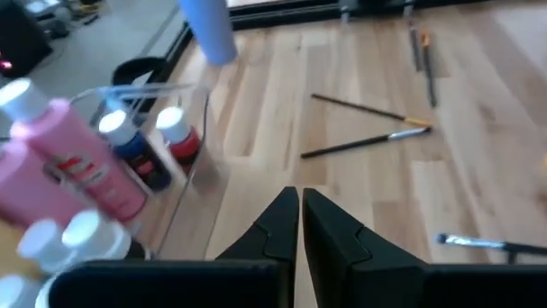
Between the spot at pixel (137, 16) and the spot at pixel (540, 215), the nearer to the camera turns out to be the spot at pixel (540, 215).
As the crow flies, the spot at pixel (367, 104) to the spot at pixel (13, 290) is 38 cm.
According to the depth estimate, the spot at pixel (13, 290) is 18 cm from the camera.
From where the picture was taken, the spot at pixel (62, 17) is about 348 cm away.
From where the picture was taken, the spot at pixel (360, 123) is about 36 cm away.
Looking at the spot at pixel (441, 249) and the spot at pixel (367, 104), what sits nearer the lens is the spot at pixel (441, 249).
